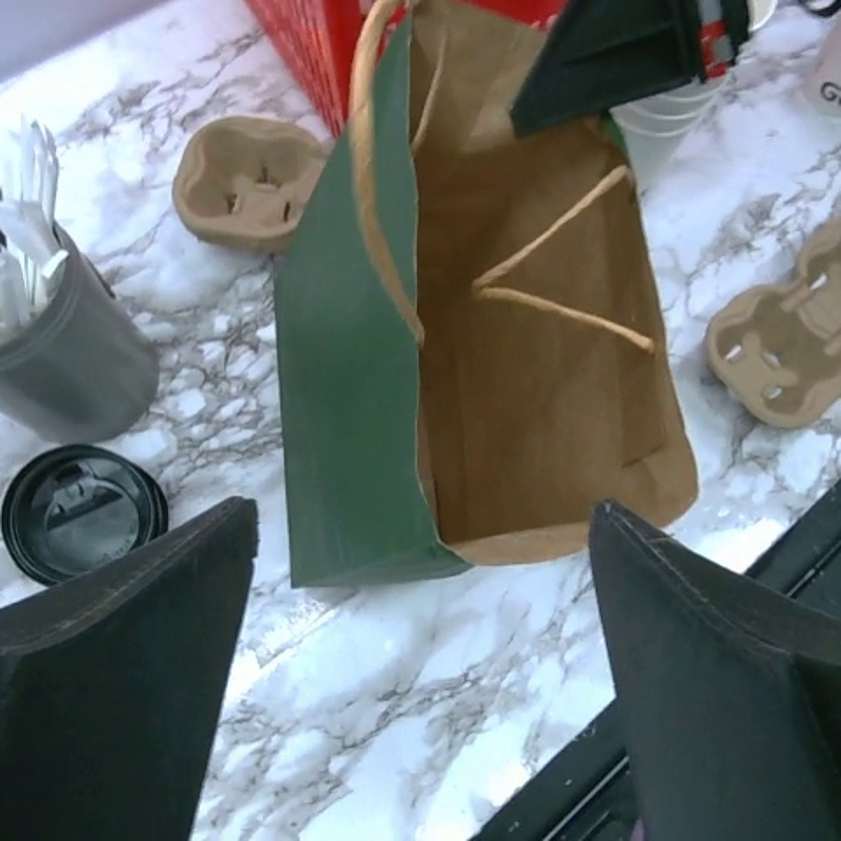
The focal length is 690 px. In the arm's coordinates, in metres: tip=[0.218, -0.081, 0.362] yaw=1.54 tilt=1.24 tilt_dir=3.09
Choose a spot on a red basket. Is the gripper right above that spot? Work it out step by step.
Red basket: pixel (314, 34)
Where the gripper would land: (410, 633)
Error right in the picture ≈ -0.073 m
Error up in the picture ≈ 0.371 m
Picture right, in the arm's axes = (cos(yaw), sin(yaw)) = (cos(1.54), sin(1.54)) = (0.031, 1.000)
Picture up, in the arm's axes = (-sin(yaw), cos(yaw)) = (-1.000, 0.031)
Move = error right * picture right + error up * picture up = -0.073 * (0.031, 1.000) + 0.371 * (-1.000, 0.031) = (-0.373, -0.061) m
Goal = tip + move = (0.218, -0.081) + (-0.373, -0.061) = (-0.155, -0.142) m
Distance to move = sqrt((-0.373)^2 + (-0.061)^2) = 0.378 m
Lined up (within 0.02 m)? 0.378 >= 0.02, so no
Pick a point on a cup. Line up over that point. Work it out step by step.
Cup: pixel (77, 375)
Where the gripper would land: (410, 633)
Error right in the picture ≈ -0.210 m
Error up in the picture ≈ 0.144 m
Picture right, in the arm's axes = (cos(yaw), sin(yaw)) = (cos(1.54), sin(1.54)) = (0.031, 1.000)
Picture up, in the arm's axes = (-sin(yaw), cos(yaw)) = (-1.000, 0.031)
Move = error right * picture right + error up * picture up = -0.210 * (0.031, 1.000) + 0.144 * (-1.000, 0.031) = (-0.151, -0.206) m
Goal = tip + move = (0.218, -0.081) + (-0.151, -0.206) = (0.067, -0.287) m
Distance to move = sqrt((-0.151)^2 + (-0.206)^2) = 0.255 m
Lined up before the move (within 0.02 m)? 0.255 >= 0.02, so no
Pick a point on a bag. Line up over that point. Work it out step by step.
Bag: pixel (458, 424)
Where the gripper would land: (410, 633)
Error right in the picture ≈ 0.029 m
Error up in the picture ≈ 0.132 m
Picture right, in the arm's axes = (cos(yaw), sin(yaw)) = (cos(1.54), sin(1.54)) = (0.031, 1.000)
Picture up, in the arm's axes = (-sin(yaw), cos(yaw)) = (-1.000, 0.031)
Move = error right * picture right + error up * picture up = 0.029 * (0.031, 1.000) + 0.132 * (-1.000, 0.031) = (-0.131, 0.033) m
Goal = tip + move = (0.218, -0.081) + (-0.131, 0.033) = (0.087, -0.048) m
Distance to move = sqrt((-0.131)^2 + 0.033^2) = 0.135 m
Lined up before the move (within 0.02 m)? 0.135 >= 0.02, so no
